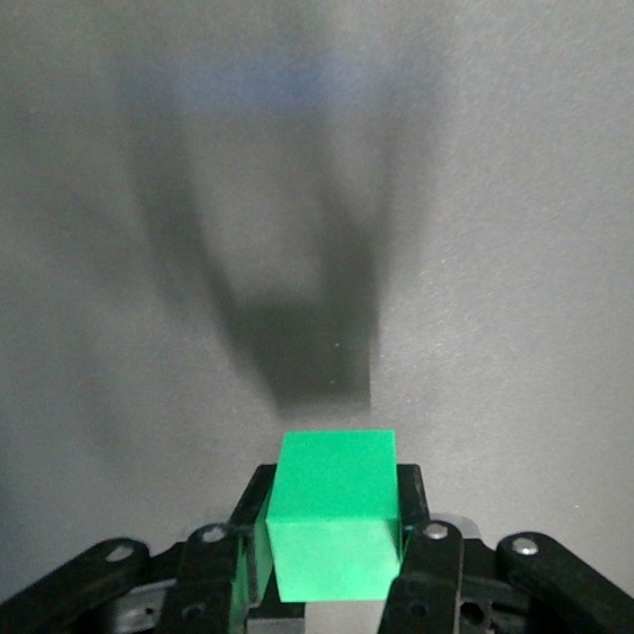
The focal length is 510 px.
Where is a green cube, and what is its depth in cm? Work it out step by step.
Pixel: (334, 513)
Opposite edges: (330, 431), (335, 600)
Apparent span = √((335 − 330)² + (600 − 431)²) = 169 px
Real span ≈ 4.5 cm
Distance = focal length × real span ÷ apparent span = 510 × 4.5 ÷ 169 = 13.6 cm
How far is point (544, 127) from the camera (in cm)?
15.2
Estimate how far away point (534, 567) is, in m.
0.102
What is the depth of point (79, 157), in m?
0.147
